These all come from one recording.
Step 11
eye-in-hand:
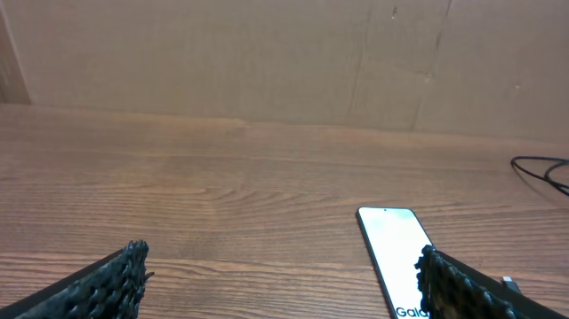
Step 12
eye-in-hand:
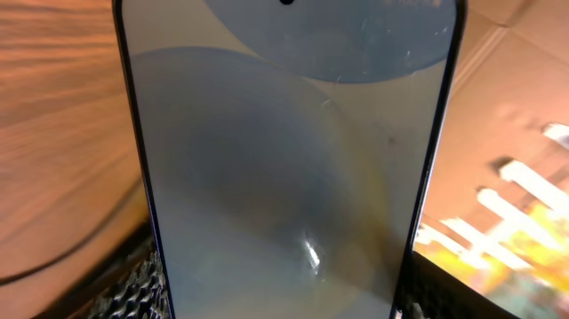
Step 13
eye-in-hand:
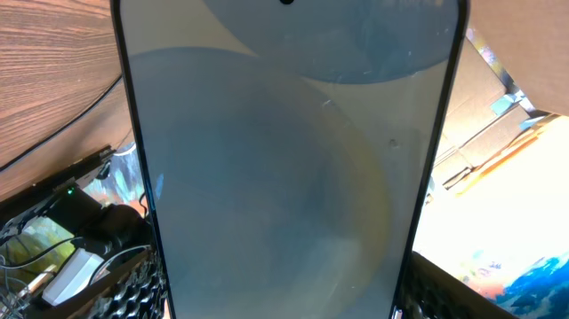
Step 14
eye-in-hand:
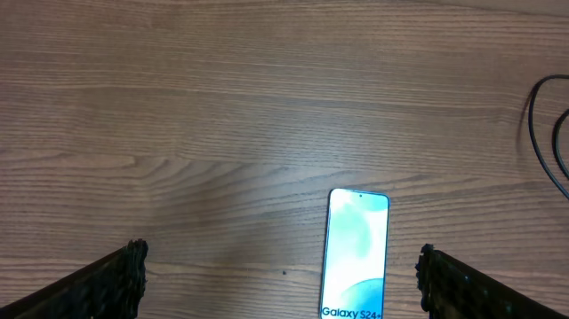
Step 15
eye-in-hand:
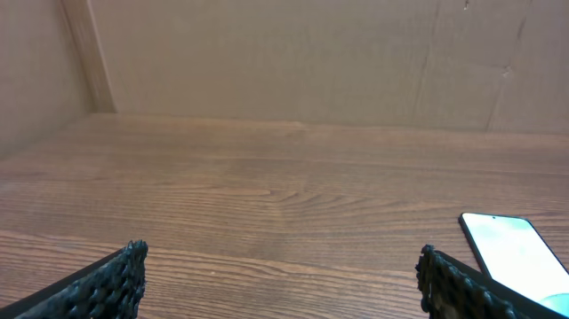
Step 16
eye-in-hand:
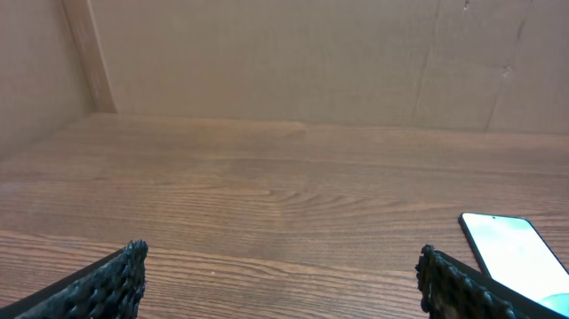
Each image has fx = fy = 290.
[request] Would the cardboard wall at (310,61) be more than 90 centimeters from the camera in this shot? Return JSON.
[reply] {"result": false}
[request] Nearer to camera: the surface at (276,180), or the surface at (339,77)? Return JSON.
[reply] {"result": "surface at (276,180)"}
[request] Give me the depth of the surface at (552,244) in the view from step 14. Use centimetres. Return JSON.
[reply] {"result_cm": 38}
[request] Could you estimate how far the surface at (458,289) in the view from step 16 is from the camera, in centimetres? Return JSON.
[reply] {"result_cm": 8}
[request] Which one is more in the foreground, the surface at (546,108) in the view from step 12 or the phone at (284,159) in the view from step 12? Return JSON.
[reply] {"result": "phone at (284,159) in the view from step 12"}
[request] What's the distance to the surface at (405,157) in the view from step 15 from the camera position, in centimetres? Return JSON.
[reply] {"result_cm": 49}
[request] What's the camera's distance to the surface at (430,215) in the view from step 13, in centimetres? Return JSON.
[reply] {"result_cm": 107}
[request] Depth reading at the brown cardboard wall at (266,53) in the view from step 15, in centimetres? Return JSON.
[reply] {"result_cm": 56}
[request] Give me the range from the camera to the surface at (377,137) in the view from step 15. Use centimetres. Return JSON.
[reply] {"result_cm": 55}
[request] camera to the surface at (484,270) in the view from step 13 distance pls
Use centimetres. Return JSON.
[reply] {"result_cm": 112}
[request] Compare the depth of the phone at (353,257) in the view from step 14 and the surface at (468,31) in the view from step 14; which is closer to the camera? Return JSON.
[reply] {"result": "phone at (353,257) in the view from step 14"}
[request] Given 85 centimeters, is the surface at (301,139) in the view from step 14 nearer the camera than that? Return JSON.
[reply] {"result": true}
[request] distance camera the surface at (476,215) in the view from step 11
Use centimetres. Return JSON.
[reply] {"result_cm": 39}
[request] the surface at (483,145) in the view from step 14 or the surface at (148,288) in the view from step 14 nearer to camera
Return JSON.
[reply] {"result": "surface at (148,288) in the view from step 14"}
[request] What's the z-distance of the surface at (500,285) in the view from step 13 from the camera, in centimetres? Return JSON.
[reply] {"result_cm": 114}
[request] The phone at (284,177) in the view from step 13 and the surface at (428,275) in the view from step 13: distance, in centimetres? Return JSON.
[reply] {"result_cm": 5}
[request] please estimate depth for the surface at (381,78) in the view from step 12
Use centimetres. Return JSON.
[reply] {"result_cm": 7}
